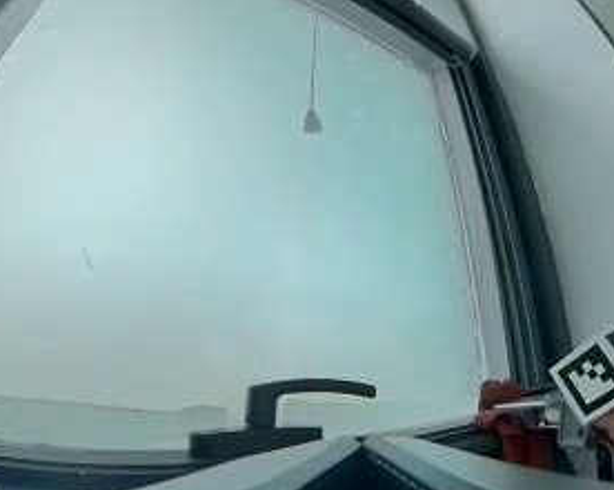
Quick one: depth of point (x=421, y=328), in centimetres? I'd estimate 44.2 centimetres.
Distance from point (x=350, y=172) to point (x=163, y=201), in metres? Somewhere around 0.261 metres.
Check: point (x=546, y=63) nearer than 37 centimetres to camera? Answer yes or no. No
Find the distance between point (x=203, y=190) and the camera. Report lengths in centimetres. The camera is 36.1 centimetres from point (x=203, y=190).
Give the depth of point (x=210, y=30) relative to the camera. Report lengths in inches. 17.8 inches, roughly.
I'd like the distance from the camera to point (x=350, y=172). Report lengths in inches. Approximately 18.9 inches.
